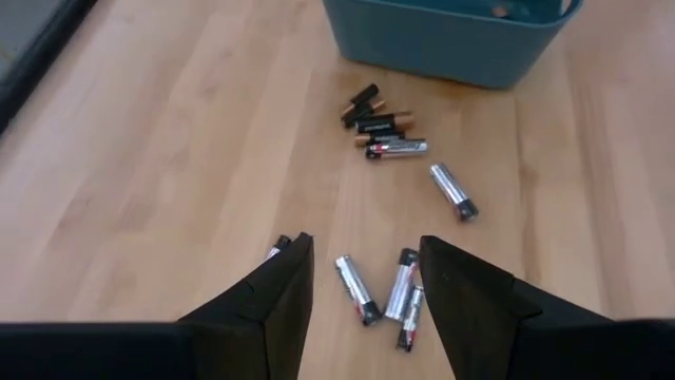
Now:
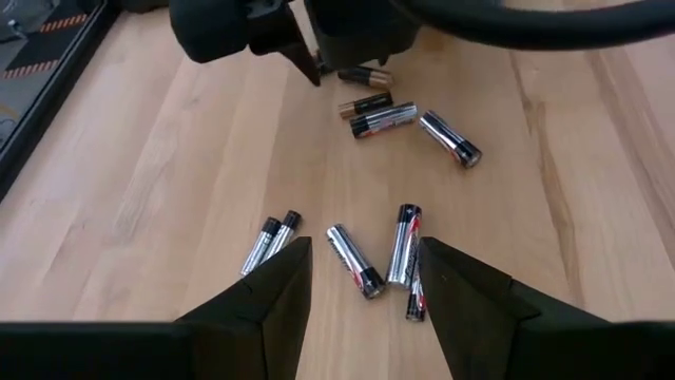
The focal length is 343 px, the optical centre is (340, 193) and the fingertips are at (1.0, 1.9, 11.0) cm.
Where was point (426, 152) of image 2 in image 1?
[430, 197]
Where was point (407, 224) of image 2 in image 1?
[407, 268]
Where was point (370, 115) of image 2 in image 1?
[383, 144]
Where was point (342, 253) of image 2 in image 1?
[347, 284]
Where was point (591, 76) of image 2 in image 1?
[577, 155]
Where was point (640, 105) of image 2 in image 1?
[609, 192]
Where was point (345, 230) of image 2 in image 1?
[352, 262]
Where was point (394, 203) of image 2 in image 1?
[397, 244]
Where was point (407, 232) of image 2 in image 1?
[406, 275]
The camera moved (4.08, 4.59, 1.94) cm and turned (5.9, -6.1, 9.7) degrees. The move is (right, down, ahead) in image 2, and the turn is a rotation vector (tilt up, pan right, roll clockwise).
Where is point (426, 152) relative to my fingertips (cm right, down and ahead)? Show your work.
Match in image 1: (430, 197)
Lens distortion: small
Without the rotation = (430, 197) rotated by (-5.9, 6.1, -9.7) degrees = (473, 214)
Disparity in y = 214 - 152 = 62 px
Pixels from centre = 214 - 193 = 21 px
Depth = (focal length · move down - pixels from centre · move ahead) / disparity = (343 · 4.59 - 21 · 1.94) / 62 = (1574.37 - 40.74) / 62 = 1533.63 / 62 = 24.7 cm
Right of the camera = (x - centre x) · depth / focal length = (426 - 340) · 24.7 / 343 = 6.2 cm
Down from the camera = (y - centre y) · depth / focal length = (152 - 193) · 24.7 / 343 = -3.0 cm
From the fingertips = (right, down, depth) - fingertips = (6.2, -3.0, 24.7) - (1.0, 1.9, 11.0) = (5.2, -4.9, 13.7) cm
Would the fingertips close on that exact spot? no
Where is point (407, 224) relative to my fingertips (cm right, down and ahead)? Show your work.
Match in image 1: (407, 268)
Lens distortion: small
Without the rotation = (407, 268) rotated by (-5.9, 6.1, -9.7) degrees = (464, 292)
Disparity in y = 292 - 224 = 68 px
Pixels from centre = 292 - 193 = 99 px
Depth = (focal length · move down - pixels from centre · move ahead) / disparity = (343 · 4.59 - 99 · 1.94) / 68 = (1574.37 - 192.06) / 68 = 1382.31 / 68 = 20.3 cm
Right of the camera = (x - centre x) · depth / focal length = (407 - 340) · 20.3 / 343 = 4.0 cm
Down from the camera = (y - centre y) · depth / focal length = (224 - 193) · 20.3 / 343 = 1.8 cm
From the fingertips = (right, down, depth) - fingertips = (4.0, 1.8, 20.3) - (1.0, 1.9, 11.0) = (3.0, -0.1, 9.3) cm
Would the fingertips close on that exact spot? no
